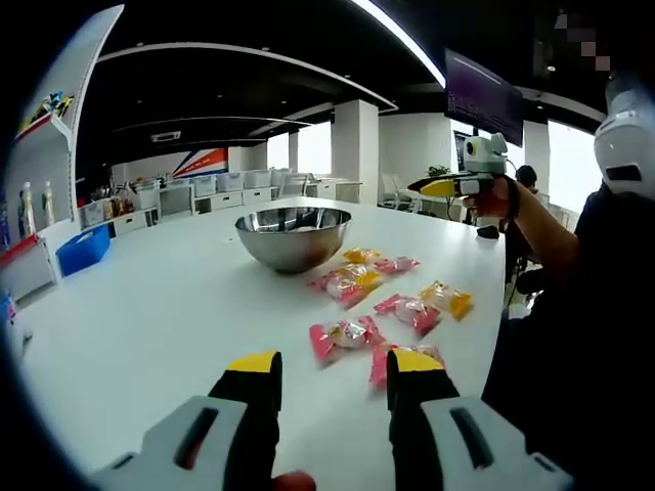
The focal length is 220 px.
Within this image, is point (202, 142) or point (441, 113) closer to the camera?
point (441, 113)

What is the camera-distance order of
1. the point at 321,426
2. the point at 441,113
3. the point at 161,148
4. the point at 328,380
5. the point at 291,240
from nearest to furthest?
the point at 321,426 → the point at 328,380 → the point at 291,240 → the point at 441,113 → the point at 161,148

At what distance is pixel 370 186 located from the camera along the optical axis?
4.550 metres

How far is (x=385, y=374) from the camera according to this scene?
152 millimetres

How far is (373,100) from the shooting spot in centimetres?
391.9

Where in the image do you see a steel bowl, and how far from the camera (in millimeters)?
[294,236], 276 millimeters

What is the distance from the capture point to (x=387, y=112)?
4.458m

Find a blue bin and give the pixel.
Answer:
[81,248]

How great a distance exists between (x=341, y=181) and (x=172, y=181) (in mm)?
2676

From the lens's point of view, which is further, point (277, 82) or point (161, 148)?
point (161, 148)

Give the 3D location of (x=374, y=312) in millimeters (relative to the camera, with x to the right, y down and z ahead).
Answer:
(49, 79, 259)

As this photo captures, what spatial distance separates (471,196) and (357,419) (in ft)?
1.189

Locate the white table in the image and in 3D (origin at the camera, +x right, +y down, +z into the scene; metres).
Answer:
(154, 307), at (-0.272, 0.088, 0.232)

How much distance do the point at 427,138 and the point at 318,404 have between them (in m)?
5.150

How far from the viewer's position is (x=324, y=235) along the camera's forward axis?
0.968 ft

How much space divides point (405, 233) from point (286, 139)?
626.0cm

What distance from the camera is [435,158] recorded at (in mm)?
4071

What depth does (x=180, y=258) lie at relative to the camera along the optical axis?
412 millimetres

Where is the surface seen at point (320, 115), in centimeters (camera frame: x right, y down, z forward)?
(-35.9, -348.3, 482.9)

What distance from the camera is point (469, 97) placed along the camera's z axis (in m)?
0.630
